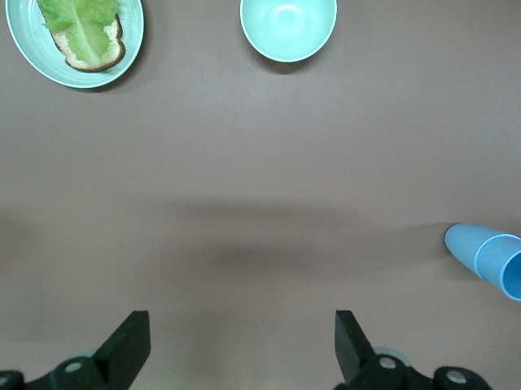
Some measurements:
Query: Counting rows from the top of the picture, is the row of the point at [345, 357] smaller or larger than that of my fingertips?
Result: larger
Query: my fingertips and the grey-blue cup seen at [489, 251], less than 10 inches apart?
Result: no
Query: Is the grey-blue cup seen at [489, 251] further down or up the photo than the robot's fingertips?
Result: up
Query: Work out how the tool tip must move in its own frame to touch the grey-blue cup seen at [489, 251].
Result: right by 13.1 inches, down by 1.5 inches, forward by 11.1 inches
